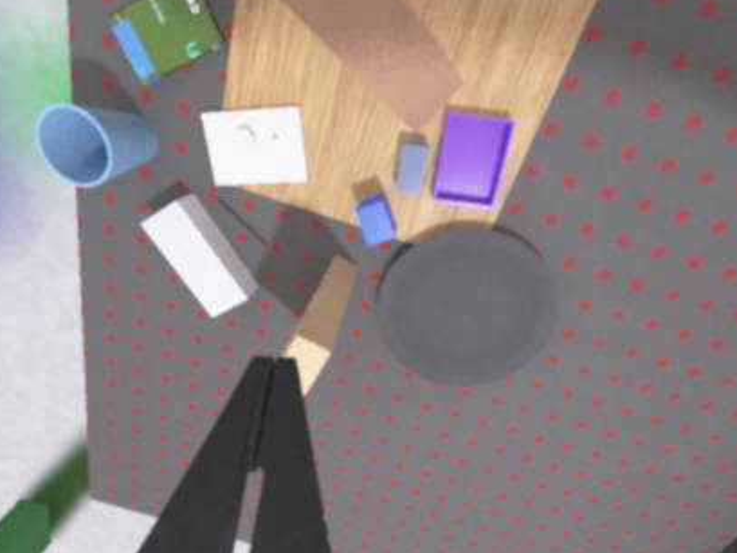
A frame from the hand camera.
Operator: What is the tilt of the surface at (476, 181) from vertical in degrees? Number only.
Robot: 90
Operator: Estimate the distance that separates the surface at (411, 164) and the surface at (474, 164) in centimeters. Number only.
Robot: 6.8
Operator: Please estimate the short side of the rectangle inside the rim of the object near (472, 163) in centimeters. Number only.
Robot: 5.8
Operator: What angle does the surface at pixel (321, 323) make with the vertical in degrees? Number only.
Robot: 0
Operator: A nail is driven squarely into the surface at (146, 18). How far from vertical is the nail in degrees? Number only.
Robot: 0
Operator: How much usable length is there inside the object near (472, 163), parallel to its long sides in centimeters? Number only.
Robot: 7.8
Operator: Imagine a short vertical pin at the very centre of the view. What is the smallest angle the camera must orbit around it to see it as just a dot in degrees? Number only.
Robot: 23
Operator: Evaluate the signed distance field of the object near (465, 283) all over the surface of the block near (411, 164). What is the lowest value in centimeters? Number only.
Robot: 4.9
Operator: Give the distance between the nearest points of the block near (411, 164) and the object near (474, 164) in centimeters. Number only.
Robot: 1.3
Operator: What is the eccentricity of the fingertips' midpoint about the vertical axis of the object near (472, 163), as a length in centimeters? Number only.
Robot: 9.7
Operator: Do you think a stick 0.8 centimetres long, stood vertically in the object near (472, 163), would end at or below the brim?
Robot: Yes
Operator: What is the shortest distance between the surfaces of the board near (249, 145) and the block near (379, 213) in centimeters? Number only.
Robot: 6.0
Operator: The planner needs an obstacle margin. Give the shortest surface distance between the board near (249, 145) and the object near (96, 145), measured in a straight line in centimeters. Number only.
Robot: 5.9
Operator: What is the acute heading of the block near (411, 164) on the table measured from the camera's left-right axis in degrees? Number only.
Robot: 82
